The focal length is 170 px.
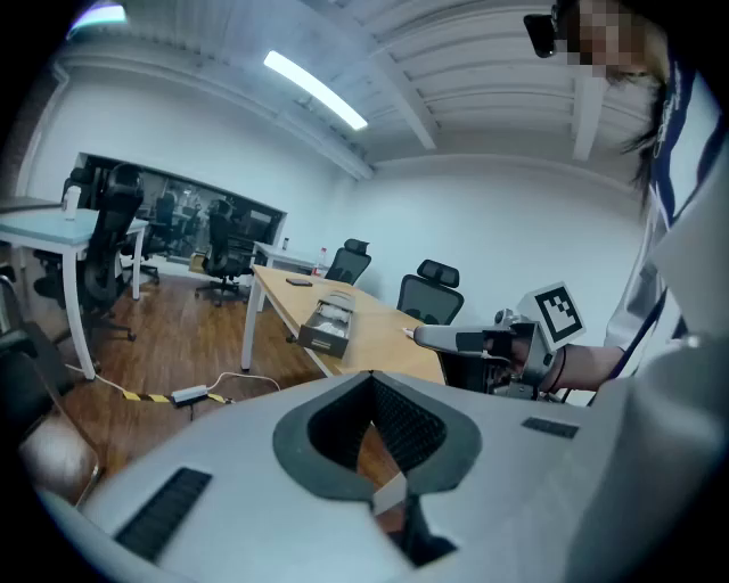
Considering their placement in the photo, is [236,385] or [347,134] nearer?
[236,385]

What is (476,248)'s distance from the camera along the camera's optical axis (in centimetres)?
160.3

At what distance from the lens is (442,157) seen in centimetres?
187.1

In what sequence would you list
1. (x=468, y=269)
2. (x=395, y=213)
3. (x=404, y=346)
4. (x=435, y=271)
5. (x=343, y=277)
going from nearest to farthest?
1. (x=404, y=346)
2. (x=435, y=271)
3. (x=468, y=269)
4. (x=343, y=277)
5. (x=395, y=213)

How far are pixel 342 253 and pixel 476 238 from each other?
157.3 centimetres

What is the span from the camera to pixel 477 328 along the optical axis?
15.7cm

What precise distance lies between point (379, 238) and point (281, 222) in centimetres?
177.8

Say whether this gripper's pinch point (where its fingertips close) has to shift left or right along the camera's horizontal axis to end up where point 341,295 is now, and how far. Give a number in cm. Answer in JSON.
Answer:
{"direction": "left", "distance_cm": 11.4}

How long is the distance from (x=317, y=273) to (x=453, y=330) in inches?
44.05

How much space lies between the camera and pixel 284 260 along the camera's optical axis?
6.606 ft

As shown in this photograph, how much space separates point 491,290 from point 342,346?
1.688m

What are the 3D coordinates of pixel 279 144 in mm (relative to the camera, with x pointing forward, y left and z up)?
(2127, 1423, 2412)

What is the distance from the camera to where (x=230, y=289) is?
6.800 feet

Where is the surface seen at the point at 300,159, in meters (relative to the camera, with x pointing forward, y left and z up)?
(2.457, 1.153, 2.282)

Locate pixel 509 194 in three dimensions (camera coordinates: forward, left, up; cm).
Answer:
(138.5, -154.0, 104.3)

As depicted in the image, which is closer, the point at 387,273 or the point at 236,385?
the point at 236,385

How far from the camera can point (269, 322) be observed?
5.959 ft

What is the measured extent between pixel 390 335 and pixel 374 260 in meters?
1.864

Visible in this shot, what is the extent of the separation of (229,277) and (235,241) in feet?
2.993

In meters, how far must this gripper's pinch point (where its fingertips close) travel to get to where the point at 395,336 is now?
0.577

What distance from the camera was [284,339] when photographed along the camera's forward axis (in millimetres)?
1634

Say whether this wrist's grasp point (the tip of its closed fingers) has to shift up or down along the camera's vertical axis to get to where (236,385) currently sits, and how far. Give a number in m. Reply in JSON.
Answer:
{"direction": "down", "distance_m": 0.573}

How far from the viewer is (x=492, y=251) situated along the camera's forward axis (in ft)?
4.905

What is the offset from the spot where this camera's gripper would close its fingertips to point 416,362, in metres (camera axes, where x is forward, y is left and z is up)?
(0.384, -0.145, -0.168)

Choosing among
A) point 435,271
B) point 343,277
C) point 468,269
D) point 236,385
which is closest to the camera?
point 236,385

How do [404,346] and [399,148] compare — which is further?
[399,148]

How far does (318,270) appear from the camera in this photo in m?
1.179
